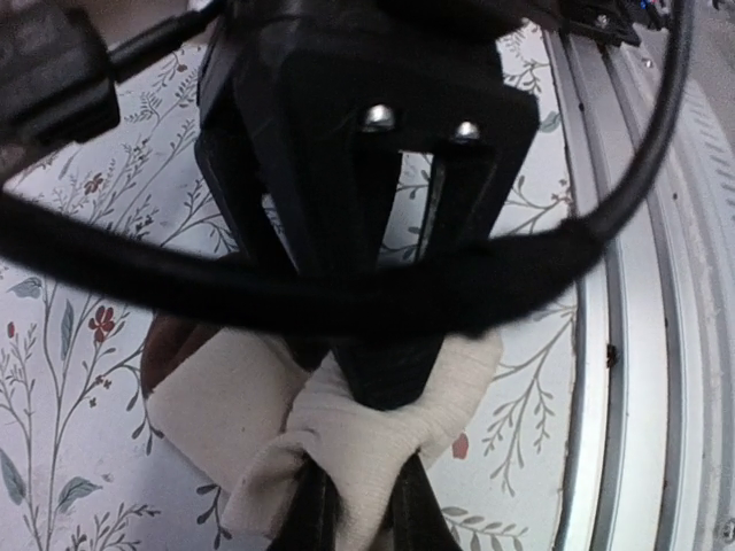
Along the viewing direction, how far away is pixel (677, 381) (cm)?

Roughly 11.3 centimetres from the viewpoint.

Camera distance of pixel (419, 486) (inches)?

About 2.9 inches from the camera.

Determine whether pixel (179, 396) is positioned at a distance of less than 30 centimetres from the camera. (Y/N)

Y.

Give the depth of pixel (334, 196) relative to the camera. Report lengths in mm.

I'd say 61 millimetres.

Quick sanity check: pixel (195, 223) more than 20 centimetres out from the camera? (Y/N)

N.

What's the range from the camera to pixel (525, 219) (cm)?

Approximately 14.9 centimetres.

